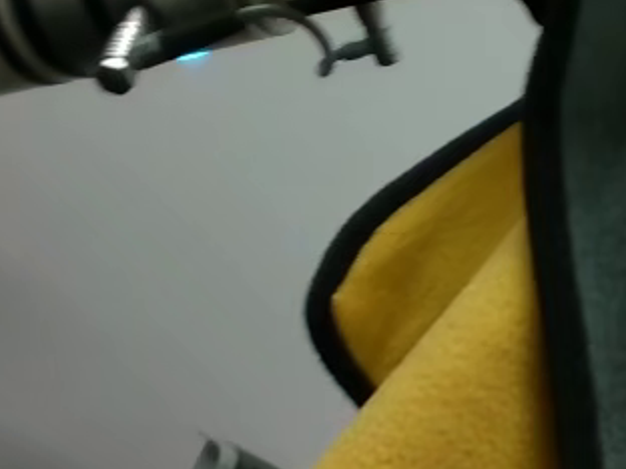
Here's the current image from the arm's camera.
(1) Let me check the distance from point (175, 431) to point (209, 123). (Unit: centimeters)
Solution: 19.6
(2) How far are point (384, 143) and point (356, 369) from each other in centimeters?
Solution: 55.0
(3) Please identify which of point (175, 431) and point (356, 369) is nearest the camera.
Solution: point (356, 369)
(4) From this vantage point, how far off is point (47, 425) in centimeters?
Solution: 73.6
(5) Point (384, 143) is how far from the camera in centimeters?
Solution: 83.2
